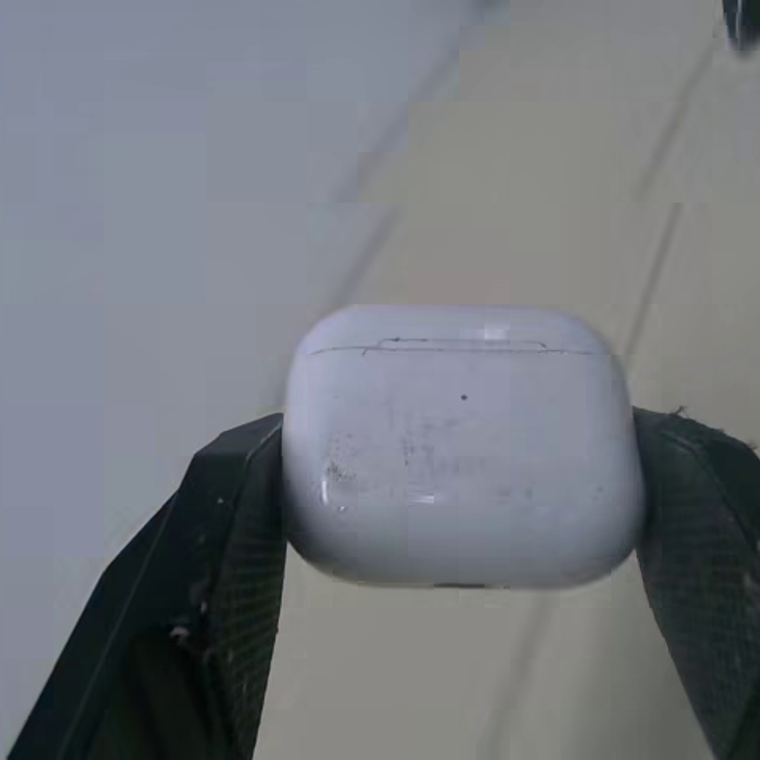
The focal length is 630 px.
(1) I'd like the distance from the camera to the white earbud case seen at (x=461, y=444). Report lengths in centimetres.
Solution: 8.0 centimetres
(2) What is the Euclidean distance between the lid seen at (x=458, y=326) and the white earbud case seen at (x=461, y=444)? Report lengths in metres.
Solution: 0.020 metres
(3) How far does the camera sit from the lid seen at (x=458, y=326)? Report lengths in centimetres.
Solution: 9.2 centimetres
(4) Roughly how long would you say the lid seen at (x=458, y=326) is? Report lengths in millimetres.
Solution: 43 millimetres
